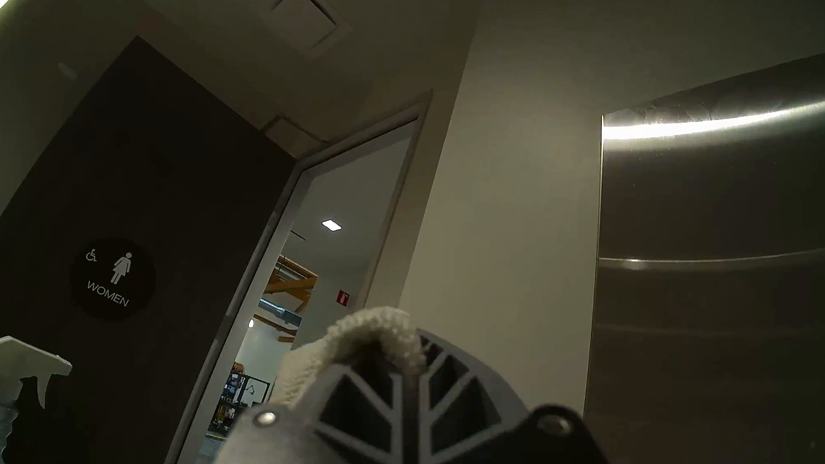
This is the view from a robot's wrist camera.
Q: Need depth of the round sign near (114, 275) from the camera. Use cm. Reply in plain English.
A: It's about 137 centimetres away.
Q: Give me the width of the round sign near (114, 275), please. Use cm. Reply in plain English.
A: It's about 30 centimetres across.
Q: Tell me the distance between the round sign near (114, 275) and the cloth near (388, 327). Use cm. Reply in plain English.
A: Roughly 167 centimetres.
